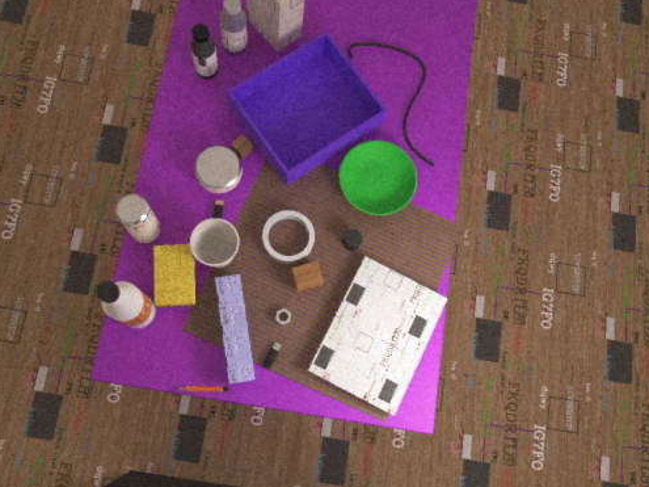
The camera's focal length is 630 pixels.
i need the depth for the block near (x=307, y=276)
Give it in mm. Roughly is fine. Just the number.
1115
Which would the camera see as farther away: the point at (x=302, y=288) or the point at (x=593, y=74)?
point at (x=593, y=74)
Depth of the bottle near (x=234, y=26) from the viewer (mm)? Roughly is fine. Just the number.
1140
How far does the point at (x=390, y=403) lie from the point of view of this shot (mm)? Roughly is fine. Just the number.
1091
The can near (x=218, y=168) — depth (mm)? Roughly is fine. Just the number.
1145
